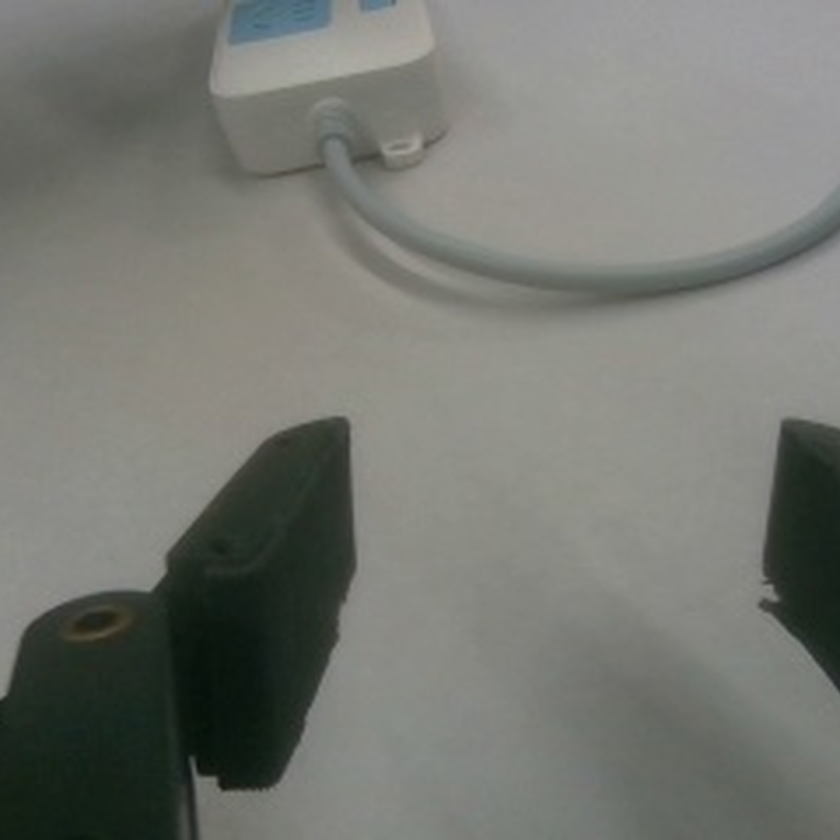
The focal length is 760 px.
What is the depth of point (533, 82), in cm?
26.2
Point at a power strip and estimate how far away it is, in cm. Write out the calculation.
Location: (309, 54)
Edge pixels: (211, 87), (435, 87)
Apparent size = 435 - 211 = 224 px
Physical size: about 6.7 cm
Distance = focal length * physical size / apparent size = 760 * 6.7 / 224 = 22.7 cm
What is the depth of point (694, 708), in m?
0.13
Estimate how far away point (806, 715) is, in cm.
13.1
